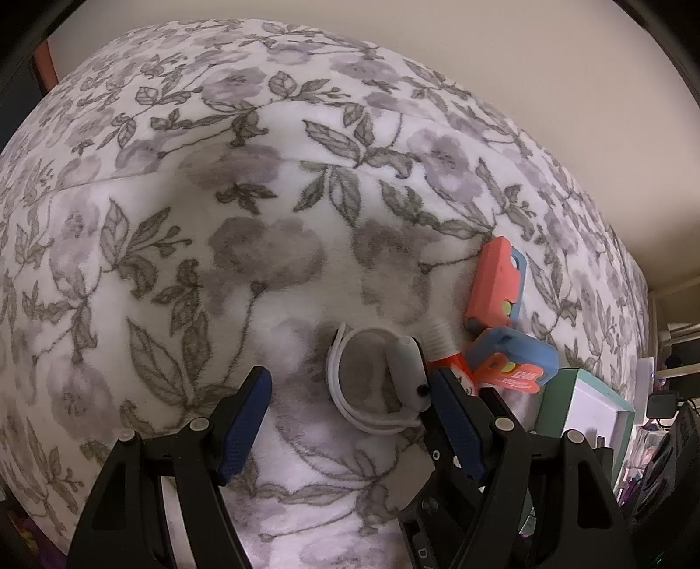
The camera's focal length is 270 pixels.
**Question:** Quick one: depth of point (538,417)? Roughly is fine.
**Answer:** 6 inches

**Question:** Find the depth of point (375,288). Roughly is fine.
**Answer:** 6 inches

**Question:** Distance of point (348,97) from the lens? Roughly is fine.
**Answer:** 7 inches

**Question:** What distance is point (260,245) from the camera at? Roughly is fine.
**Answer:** 6 inches

